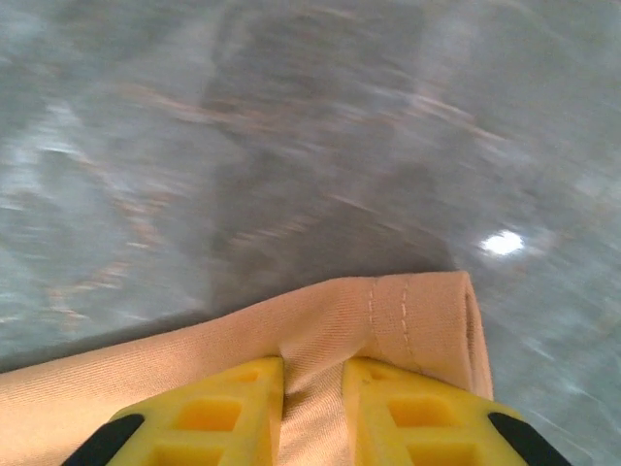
the spot at pixel (579, 241) depth: 3.0 inches
straight-line distance the spot at pixel (542, 452) to the spot at pixel (284, 343): 2.0 inches
the spot at pixel (477, 339) vs the spot at pixel (542, 452) closest: The spot at pixel (542, 452)
the spot at pixel (284, 343) depth estimate: 3.4 inches
depth of the spot at pixel (170, 130): 2.8 inches
true distance the spot at pixel (477, 339) to the spot at pixel (582, 370): 1.3 inches
which farther the spot at pixel (511, 416) vs the spot at pixel (582, 370): The spot at pixel (582, 370)
